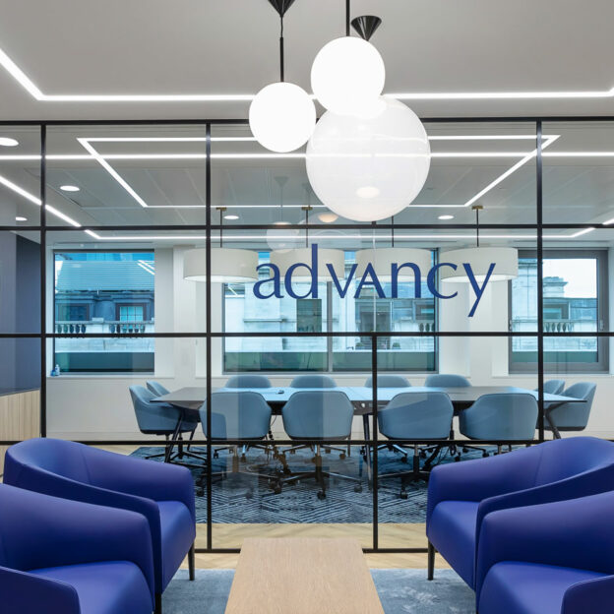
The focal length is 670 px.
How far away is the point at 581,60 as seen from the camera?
331 cm

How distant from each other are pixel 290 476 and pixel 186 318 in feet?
3.91

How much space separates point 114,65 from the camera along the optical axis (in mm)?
3408

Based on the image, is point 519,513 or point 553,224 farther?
point 553,224

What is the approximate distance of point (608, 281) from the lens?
4.05 meters

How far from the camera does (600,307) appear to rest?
13.3ft

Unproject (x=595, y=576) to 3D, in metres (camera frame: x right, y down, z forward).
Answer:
(1.06, 0.99, 2.38)

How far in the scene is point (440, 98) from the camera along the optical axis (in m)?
3.81

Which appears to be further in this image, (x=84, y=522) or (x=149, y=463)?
(x=149, y=463)

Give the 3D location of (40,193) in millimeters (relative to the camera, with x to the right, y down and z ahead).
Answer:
(-1636, -694, 4221)

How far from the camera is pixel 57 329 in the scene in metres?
4.20

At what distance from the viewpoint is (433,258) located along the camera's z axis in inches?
161

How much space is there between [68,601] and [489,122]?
3495 mm

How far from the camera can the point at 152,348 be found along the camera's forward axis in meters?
4.22

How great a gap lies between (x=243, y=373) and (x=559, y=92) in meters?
2.46

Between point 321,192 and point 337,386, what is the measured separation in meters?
2.06

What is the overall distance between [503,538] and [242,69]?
99.5 inches

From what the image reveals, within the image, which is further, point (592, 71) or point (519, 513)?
point (592, 71)

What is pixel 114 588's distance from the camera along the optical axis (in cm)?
219

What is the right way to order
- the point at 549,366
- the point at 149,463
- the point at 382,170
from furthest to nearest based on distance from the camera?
the point at 549,366 > the point at 149,463 > the point at 382,170

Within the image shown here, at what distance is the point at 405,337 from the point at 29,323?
233cm

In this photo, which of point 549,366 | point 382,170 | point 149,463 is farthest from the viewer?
point 549,366

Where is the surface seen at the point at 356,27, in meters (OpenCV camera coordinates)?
(0.21, -1.19, 2.90)
